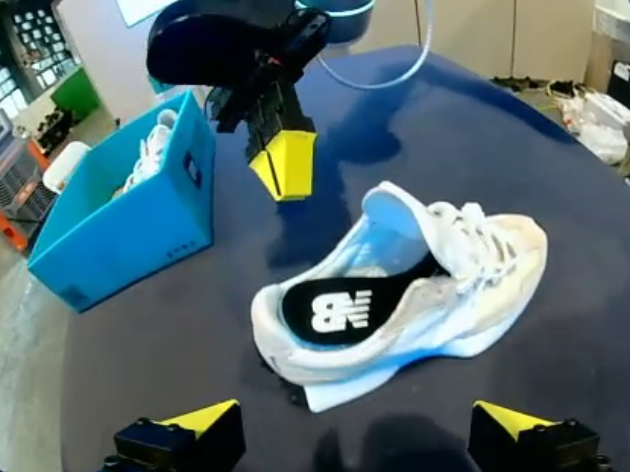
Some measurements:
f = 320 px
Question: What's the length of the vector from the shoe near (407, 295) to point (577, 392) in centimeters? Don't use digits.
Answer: Twenty centimetres.

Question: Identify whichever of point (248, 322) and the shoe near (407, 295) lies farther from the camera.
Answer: Point (248, 322).

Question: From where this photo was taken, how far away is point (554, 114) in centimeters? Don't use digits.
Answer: One hundred seventy-nine centimetres.

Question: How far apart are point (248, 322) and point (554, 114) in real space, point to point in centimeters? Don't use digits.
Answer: Two hundred fifty-six centimetres.

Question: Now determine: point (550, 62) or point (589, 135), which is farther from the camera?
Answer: Point (550, 62).

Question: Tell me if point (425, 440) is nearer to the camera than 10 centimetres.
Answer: No.

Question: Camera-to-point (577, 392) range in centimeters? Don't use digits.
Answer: Nineteen centimetres.

